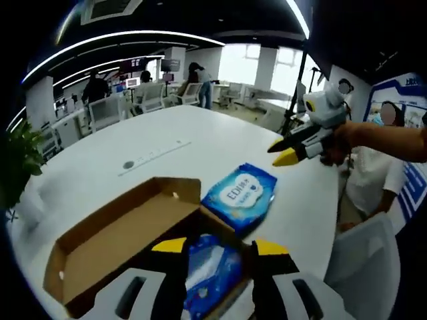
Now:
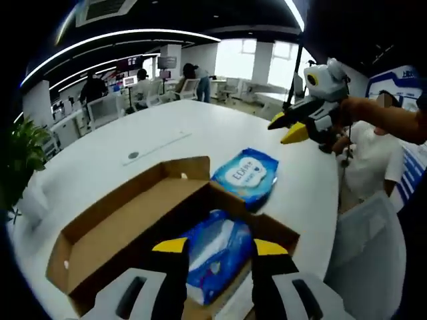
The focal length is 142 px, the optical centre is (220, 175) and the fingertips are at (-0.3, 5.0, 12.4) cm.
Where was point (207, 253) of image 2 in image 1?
[195, 279]
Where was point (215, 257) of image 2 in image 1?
[203, 283]
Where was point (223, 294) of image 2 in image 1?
[209, 315]
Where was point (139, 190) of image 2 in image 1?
[132, 205]
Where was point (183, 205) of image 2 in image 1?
[171, 231]
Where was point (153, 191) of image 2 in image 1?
[146, 207]
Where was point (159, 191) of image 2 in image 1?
[152, 208]
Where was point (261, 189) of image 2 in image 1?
[257, 210]
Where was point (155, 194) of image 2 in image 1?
[147, 211]
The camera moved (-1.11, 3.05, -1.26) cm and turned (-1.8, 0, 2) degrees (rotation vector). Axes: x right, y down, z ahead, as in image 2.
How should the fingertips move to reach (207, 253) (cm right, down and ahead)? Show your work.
In image 1: (195, 279)
Lens distortion: too large to triangulate
Depth by eye ≈ 16.5 cm
Right of the camera ≈ -1.8 cm
Down from the camera ≈ 10.3 cm
Offset = (right, down, depth) - fingertips = (-1.8, 10.3, 16.5) - (-0.3, 5.0, 12.4) = (-1.5, 5.3, 4.1) cm
Is that point where the fingertips would close? no
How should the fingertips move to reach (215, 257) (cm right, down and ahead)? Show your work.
In image 1: (203, 283)
Lens distortion: too large to triangulate
Depth by eye ≈ 16.2 cm
Right of the camera ≈ -0.7 cm
Down from the camera ≈ 10.6 cm
Offset = (right, down, depth) - fingertips = (-0.7, 10.6, 16.2) - (-0.3, 5.0, 12.4) = (-0.4, 5.6, 3.8) cm
Is that point where the fingertips would close? no
